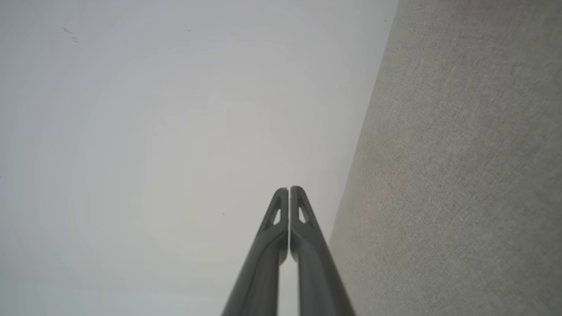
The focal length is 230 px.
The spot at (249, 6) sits 47.8cm from the camera.
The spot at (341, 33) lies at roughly 49.4cm from the camera.
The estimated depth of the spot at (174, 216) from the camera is 75.8cm.
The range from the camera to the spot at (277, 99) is 57.8cm.
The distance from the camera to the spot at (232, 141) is 63.7cm.
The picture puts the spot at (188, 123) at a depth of 60.4cm.
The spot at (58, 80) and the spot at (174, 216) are 47.3cm apart.
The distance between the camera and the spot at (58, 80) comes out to 53.1cm.
